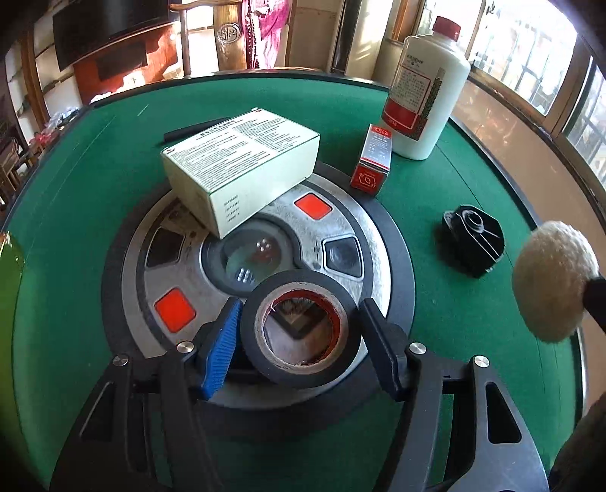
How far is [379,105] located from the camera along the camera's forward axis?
0.34m

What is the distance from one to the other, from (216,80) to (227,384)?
1.592 feet

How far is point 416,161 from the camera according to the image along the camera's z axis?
0.25 m

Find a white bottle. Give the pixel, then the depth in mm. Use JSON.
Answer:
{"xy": [428, 94], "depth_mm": 173}

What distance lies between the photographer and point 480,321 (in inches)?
5.53

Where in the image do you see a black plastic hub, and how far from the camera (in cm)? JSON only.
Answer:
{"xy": [473, 238], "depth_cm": 15.2}

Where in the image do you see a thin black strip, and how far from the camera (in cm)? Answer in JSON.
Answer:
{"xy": [189, 128], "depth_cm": 22.2}

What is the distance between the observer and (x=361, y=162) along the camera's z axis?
0.581 ft

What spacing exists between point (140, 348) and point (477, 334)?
23.6cm

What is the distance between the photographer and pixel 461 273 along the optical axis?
16.4cm

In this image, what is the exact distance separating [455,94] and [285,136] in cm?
19.4

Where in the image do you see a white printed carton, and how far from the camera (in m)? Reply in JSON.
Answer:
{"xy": [242, 159], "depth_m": 0.137}

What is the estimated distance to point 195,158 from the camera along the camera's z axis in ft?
0.44

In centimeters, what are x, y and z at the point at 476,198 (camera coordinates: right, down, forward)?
(22.3, -6.1, 22.9)

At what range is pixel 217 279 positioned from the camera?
13.9cm

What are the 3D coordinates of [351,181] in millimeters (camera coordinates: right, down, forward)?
(45, -57, 195)

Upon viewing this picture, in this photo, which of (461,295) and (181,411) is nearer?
(181,411)

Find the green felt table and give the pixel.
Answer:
(94,159)

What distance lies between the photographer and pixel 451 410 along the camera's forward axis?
103 millimetres

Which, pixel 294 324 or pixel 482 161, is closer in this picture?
pixel 294 324

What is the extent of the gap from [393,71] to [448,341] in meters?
1.84

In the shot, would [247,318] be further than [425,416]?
Yes
